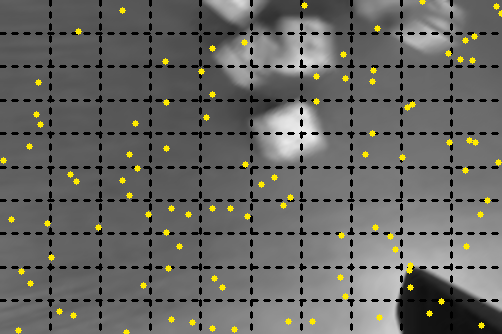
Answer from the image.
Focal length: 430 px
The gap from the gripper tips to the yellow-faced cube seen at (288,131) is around 0.205 m.
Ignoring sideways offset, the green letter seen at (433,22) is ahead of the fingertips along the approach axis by 0.255 m.
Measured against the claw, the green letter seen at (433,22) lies right.
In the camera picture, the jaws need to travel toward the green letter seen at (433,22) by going up.
